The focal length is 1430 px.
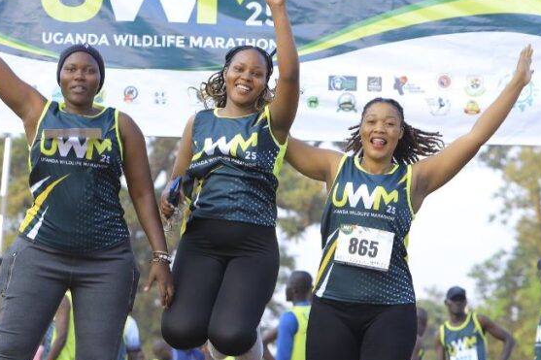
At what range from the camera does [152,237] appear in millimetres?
7013

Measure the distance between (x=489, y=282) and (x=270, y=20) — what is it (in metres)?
54.9

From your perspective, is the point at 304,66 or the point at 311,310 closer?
the point at 311,310

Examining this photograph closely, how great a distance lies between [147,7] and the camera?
1055 cm

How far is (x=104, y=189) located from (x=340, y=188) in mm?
1274

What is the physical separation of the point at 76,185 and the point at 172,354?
9306 mm

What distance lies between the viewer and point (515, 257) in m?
62.9

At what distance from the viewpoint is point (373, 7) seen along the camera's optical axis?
35.1 ft

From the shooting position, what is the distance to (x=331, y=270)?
7.27 meters

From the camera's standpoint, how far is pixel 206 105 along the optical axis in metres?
8.42

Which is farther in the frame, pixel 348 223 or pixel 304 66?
pixel 304 66

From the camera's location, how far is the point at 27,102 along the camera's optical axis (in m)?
6.87

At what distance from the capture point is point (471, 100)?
418 inches

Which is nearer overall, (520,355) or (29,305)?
(29,305)

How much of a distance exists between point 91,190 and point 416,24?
4504 millimetres

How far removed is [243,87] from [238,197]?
58 cm

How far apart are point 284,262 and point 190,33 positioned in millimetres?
26661

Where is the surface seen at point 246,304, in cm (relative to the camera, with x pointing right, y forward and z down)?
(-12, 706, 61)

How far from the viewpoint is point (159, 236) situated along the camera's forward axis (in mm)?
7007

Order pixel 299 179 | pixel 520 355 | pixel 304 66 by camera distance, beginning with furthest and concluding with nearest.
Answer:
pixel 520 355, pixel 299 179, pixel 304 66

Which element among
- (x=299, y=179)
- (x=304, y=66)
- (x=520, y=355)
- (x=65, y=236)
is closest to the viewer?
(x=65, y=236)

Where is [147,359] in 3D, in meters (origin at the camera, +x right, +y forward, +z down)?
(-3.44, 39.73, 5.02)

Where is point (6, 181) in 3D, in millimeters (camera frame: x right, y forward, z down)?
(-5711, 30721, 36)
